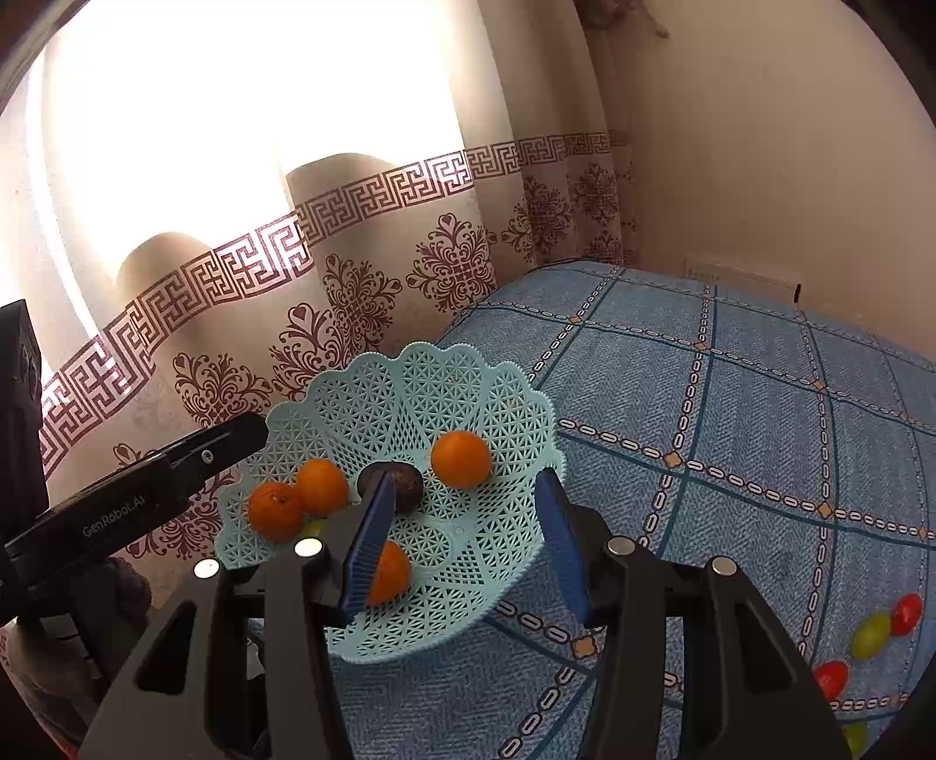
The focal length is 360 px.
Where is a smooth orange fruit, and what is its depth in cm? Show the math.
Position in the image: (460, 455)
Opposite edges: (431, 459), (491, 459)
Apparent size = 491 − 431 = 60 px
Actual size ≈ 3.5 cm
Depth = focal length × actual size ÷ apparent size = 360 × 3.5 ÷ 60 = 21.0 cm
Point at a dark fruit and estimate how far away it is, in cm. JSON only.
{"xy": [408, 479], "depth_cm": 21.6}
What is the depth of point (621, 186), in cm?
89.2
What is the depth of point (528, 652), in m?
0.14
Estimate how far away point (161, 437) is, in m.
0.18
